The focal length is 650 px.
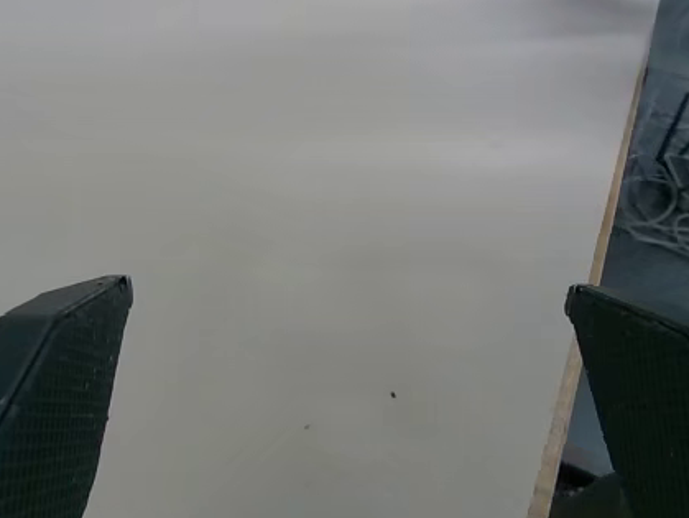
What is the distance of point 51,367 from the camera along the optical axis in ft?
0.228

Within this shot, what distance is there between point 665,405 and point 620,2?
0.422 m

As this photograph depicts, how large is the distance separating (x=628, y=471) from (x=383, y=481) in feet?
0.263

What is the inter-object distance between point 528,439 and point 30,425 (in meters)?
0.135

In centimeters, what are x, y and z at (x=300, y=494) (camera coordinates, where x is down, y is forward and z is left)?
(5.5, 15.0, 1.0)

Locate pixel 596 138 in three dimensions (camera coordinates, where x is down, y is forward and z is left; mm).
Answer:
(-53, 293, -111)

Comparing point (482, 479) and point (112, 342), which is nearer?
point (112, 342)

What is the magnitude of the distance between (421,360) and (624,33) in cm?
29.7

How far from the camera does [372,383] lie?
177 millimetres

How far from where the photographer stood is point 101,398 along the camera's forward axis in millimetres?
86

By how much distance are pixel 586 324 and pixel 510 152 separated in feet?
0.624

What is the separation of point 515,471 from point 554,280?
7.7 centimetres

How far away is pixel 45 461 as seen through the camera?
0.220 feet

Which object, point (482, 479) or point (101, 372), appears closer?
point (101, 372)

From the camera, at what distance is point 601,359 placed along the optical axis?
0.310 ft

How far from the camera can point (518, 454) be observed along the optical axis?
16.6 centimetres

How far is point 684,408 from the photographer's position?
75 mm

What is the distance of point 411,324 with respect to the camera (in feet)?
0.641

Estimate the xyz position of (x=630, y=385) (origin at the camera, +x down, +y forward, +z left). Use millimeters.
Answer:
(16, 86, -37)

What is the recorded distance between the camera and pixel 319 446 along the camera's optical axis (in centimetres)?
16.0
